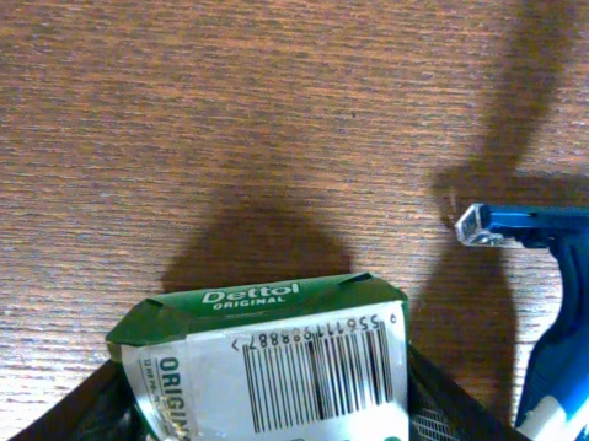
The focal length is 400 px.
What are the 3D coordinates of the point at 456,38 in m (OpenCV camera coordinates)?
(0.037, -0.042, 0.093)

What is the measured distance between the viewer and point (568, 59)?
0.314ft

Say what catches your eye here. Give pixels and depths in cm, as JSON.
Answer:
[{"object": "soap packet", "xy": [269, 358], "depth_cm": 6.9}, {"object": "razor", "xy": [565, 240], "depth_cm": 8.4}]

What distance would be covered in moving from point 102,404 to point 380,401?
0.05 metres

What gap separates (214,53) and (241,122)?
0.02 metres

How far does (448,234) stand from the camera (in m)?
0.10

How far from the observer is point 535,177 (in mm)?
99

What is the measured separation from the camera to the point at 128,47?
8.8cm

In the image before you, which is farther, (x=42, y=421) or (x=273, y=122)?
(x=273, y=122)

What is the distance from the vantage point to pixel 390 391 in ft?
0.23

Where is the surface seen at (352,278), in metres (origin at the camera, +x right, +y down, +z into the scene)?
(0.012, 0.012, 0.086)

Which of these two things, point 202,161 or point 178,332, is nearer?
point 178,332

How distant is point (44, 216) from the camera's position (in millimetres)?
92

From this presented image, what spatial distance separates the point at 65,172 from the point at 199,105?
0.04 metres

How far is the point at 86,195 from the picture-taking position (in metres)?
0.09

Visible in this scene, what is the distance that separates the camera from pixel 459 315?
103mm

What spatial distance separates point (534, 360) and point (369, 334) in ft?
0.12
